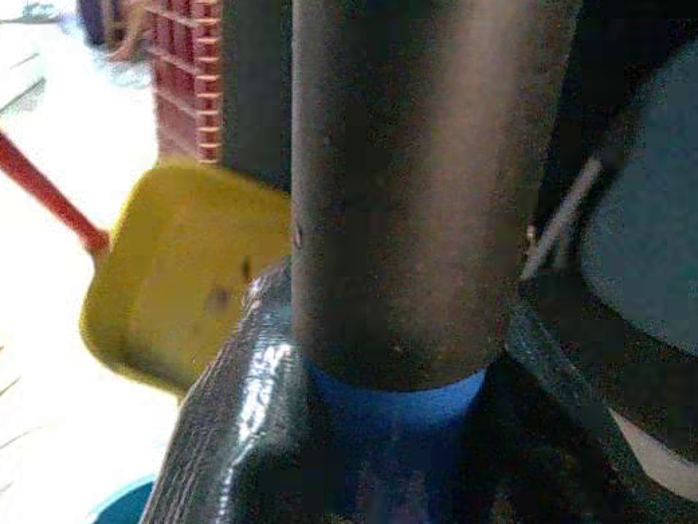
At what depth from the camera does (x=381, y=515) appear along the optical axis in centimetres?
7.2

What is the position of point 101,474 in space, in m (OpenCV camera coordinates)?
(-0.435, 0.373, 0.947)

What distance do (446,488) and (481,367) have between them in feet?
0.06

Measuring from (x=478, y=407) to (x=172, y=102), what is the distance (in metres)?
0.66

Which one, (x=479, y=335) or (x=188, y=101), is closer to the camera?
(x=479, y=335)

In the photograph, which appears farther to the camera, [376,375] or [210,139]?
[210,139]

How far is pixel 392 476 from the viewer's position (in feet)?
0.22

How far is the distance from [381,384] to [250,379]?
1.5cm

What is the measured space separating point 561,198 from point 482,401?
0.96 meters

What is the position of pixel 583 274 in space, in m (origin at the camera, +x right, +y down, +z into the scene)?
(0.372, 0.019, 0.886)

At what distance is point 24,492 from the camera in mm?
906

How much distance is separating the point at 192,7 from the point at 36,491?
32.79 inches

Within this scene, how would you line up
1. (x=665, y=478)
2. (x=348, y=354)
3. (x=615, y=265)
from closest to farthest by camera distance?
(x=348, y=354)
(x=665, y=478)
(x=615, y=265)

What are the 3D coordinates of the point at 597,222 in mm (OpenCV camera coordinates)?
(394, -64, 882)

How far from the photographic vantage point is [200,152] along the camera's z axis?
2.018 feet

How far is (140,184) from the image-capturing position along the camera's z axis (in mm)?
517

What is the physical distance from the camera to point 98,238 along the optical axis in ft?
1.56

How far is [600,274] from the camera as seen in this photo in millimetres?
861

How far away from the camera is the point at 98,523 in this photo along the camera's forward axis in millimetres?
639

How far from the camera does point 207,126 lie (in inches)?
23.53

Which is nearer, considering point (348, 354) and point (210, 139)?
point (348, 354)

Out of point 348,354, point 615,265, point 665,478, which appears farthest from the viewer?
point 615,265

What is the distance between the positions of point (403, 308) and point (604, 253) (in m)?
0.90
